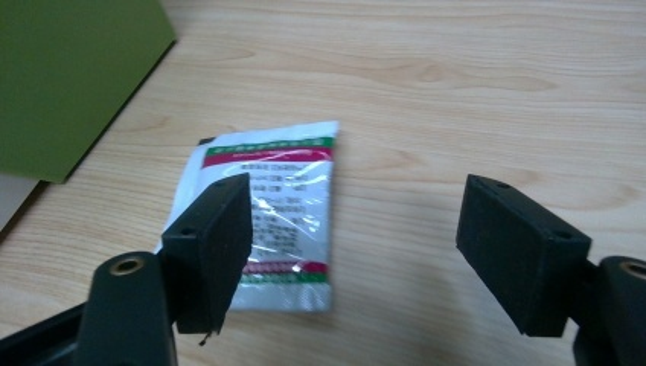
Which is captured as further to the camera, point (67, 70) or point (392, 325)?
point (67, 70)

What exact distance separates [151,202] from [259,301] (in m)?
0.072

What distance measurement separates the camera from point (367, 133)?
15.6cm

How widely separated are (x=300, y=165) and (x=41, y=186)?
12.8 centimetres

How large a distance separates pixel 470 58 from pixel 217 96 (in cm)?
14.0

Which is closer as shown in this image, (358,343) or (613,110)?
(358,343)

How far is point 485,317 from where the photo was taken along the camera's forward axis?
0.349ft

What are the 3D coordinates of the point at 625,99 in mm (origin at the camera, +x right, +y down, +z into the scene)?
(139, -38, 151)

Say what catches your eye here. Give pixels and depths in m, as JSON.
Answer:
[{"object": "lid", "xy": [69, 75], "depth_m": 0.152}, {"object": "sachet", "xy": [265, 221], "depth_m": 0.126}]

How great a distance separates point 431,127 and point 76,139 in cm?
17.0

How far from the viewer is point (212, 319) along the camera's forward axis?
6.8cm

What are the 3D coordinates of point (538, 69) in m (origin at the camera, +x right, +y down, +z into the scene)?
(0.111, -0.058, 0.168)

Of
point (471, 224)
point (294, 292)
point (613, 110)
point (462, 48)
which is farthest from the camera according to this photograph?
point (462, 48)

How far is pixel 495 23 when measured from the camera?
0.637 ft

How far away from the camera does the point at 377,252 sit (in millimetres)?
123

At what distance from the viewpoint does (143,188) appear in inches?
5.98

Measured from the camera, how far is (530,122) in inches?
5.87

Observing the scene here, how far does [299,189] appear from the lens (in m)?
0.131
